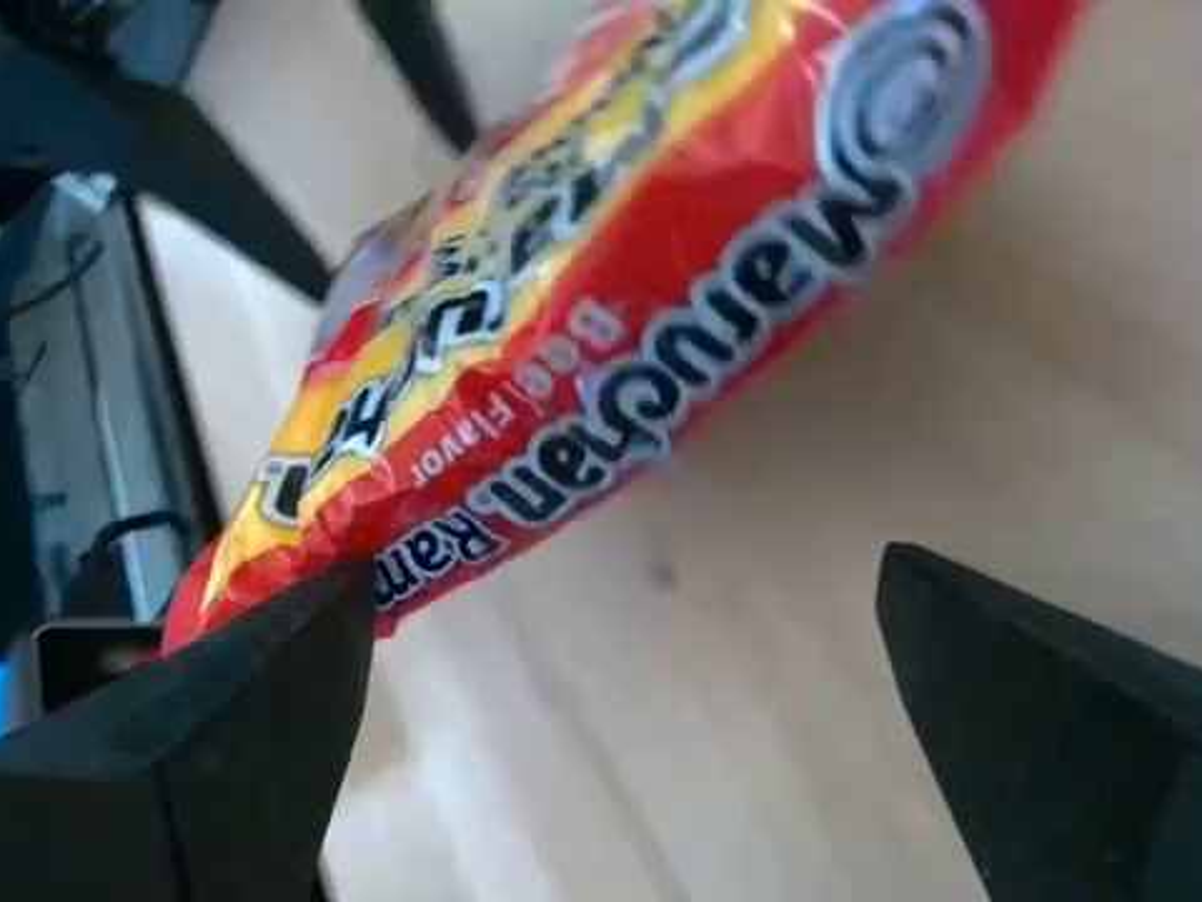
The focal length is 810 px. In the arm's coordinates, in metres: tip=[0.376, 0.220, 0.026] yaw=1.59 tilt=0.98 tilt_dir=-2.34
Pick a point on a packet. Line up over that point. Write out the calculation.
Packet: at (755, 139)
Going straight down, the gripper lands at: (763, 604)
Error right in the picture ≈ 0.041 m
Error up in the picture ≈ 0.034 m
Picture right, in the arm's axes = (cos(yaw), sin(yaw)) = (cos(1.59), sin(1.59)) = (-0.019, 1.000)
Picture up, in the arm's axes = (-sin(yaw), cos(yaw)) = (-1.000, -0.019)
Move = error right × picture right + error up × picture up = 0.041 × (-0.019, 1.000) + 0.034 × (-1.000, -0.019) = (-0.035, 0.040) m
Goal = tip + move = (0.376, 0.220) + (-0.035, 0.040) = (0.341, 0.260) m
Length of the move = √((-0.035)² + 0.040²) = 0.053 m
Lined up to begin with (within 0.02 m)? 0.053 ≥ 0.02, so no
